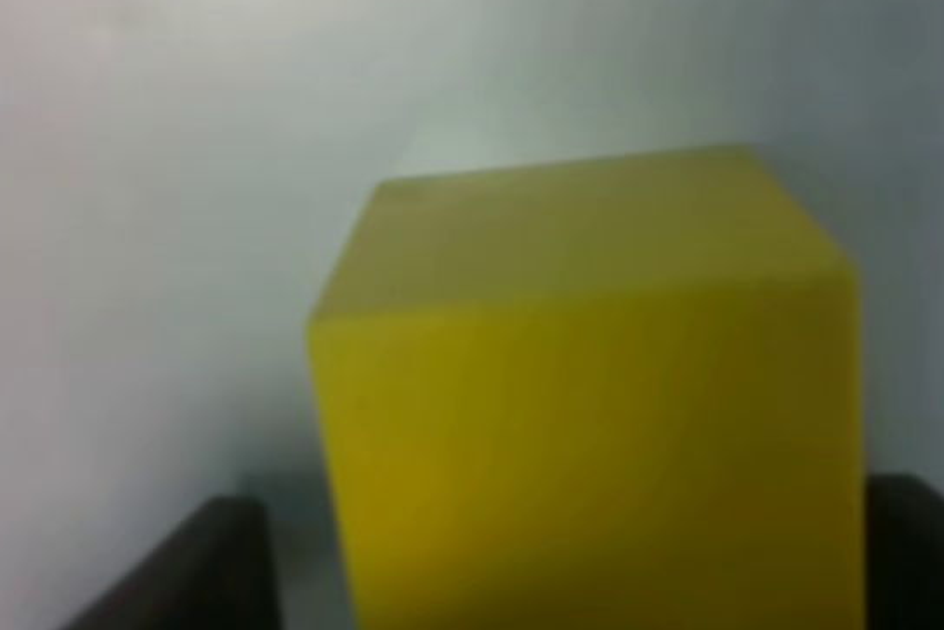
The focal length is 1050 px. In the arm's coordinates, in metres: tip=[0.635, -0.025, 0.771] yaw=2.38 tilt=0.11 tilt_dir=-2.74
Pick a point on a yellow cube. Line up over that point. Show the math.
Yellow cube: at (585, 367)
Spot straight below the gripper: (539, 535)
Gap right in the image ≈ 0.000 m
Gap up in the image ≈ 0.032 m
Image right, in the arm's axes = (cos(yaw), sin(yaw)) = (cos(2.38), sin(2.38)) = (-0.724, 0.690)
Image up, in the arm's axes = (-sin(yaw), cos(yaw)) = (-0.690, -0.724)
Move = gap right × image right + gap up × image up = 0.000 × (-0.724, 0.690) + 0.032 × (-0.690, -0.724) = (-0.022, -0.023) m
New position = tip + move = (0.635, -0.025) + (-0.022, -0.023) = (0.613, -0.048) m
Length of the move = √((-0.022)² + (-0.023)²) = 0.032 m
Lined up before the move (within 0.02 m)? 0.032 ≥ 0.02, so no
